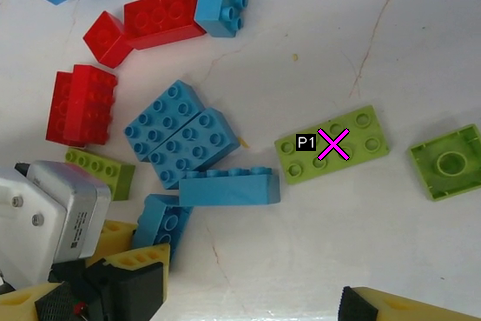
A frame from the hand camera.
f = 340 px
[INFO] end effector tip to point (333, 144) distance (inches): 6
